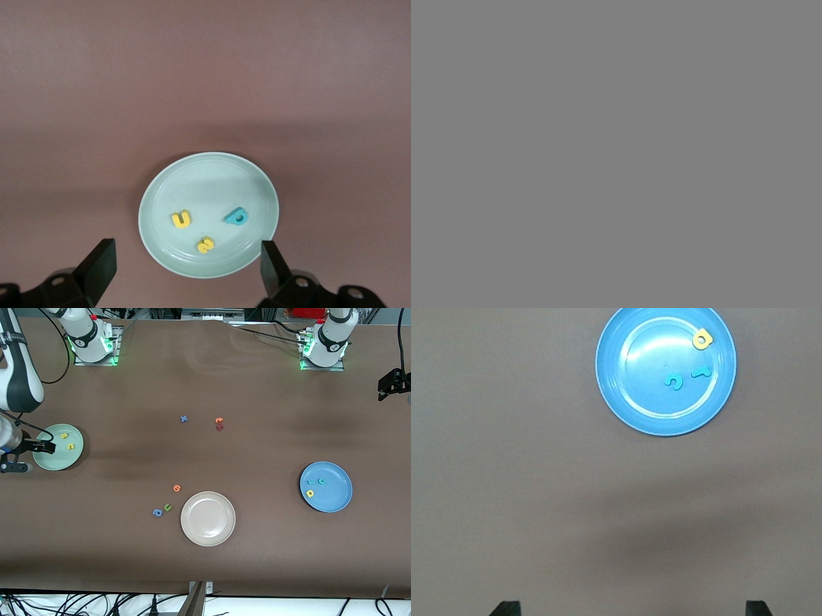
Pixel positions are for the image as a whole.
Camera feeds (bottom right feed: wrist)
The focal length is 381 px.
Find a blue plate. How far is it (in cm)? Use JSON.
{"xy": [646, 398], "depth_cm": 55.4}
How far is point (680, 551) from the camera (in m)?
0.608
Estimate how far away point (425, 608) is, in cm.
63.9
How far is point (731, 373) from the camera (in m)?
0.533
